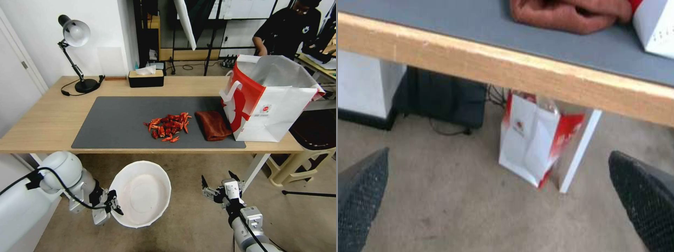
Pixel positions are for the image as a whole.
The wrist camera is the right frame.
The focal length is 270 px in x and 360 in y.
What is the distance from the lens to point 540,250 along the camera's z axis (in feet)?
3.379

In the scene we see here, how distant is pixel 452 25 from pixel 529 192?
0.984 metres

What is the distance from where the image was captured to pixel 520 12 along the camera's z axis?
267mm

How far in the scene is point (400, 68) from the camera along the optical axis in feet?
4.219

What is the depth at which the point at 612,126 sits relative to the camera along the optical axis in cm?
155.1

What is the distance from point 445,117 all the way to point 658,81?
1059 millimetres

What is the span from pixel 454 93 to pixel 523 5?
109.1 centimetres

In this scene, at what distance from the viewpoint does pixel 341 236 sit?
0.071 metres

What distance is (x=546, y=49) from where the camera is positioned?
0.814 feet

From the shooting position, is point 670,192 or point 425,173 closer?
point 670,192

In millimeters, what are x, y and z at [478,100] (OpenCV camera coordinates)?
(-138, -93, 1321)

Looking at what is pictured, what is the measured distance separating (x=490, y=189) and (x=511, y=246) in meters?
0.211

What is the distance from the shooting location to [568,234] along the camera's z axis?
1.094 metres

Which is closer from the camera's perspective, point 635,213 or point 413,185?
point 635,213

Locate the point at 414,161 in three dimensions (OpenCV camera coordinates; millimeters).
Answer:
(-409, 121, 1147)

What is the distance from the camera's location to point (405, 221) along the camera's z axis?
3.223 feet

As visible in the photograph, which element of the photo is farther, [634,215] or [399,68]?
[399,68]

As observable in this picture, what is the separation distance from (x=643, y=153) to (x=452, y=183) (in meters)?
0.994

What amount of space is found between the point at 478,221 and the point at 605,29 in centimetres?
86.4

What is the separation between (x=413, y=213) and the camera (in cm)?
100.7

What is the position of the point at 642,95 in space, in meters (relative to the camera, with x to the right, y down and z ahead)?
(0.114, -0.018, 0.240)
